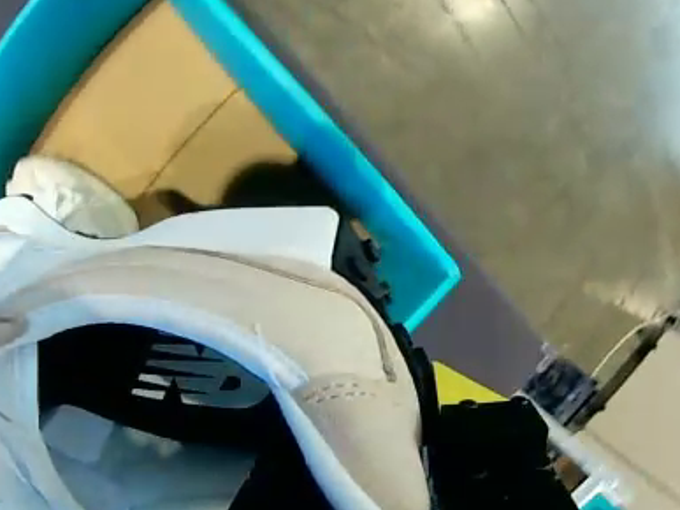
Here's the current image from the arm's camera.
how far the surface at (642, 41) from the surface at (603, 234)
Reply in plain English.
Just about 1.099 metres.
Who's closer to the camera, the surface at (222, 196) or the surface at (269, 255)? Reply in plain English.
It's the surface at (269, 255).
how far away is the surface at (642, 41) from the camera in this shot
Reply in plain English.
It's roughly 1.192 metres from the lens.
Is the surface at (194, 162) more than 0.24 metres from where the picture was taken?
yes
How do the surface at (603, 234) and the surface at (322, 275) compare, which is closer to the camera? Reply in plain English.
Should be the surface at (322, 275).
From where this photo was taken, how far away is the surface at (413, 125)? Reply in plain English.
I'd estimate 1.136 metres.
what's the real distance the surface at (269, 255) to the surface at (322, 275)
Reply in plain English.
About 0.018 metres.
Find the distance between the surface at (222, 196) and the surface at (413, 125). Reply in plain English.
~0.946 metres
